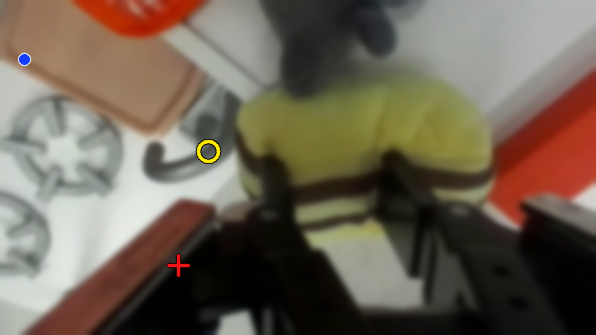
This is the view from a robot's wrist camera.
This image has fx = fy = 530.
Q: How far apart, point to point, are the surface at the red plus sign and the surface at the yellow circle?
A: ~36.5 centimetres
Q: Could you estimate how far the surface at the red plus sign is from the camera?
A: ~10.5 centimetres
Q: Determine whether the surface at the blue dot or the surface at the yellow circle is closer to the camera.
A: the surface at the yellow circle
